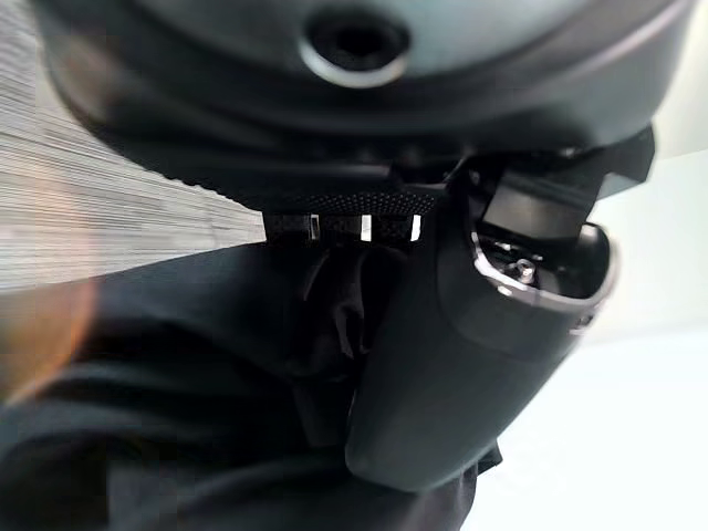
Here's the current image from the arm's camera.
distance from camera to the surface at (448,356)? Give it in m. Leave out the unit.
0.062
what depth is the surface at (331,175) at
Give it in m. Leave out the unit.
0.063
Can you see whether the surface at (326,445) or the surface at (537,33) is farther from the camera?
surface at (326,445)
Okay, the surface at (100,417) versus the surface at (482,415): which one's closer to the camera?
surface at (482,415)
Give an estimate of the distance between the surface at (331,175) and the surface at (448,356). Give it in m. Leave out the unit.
0.040
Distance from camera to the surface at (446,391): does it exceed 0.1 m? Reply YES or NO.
NO
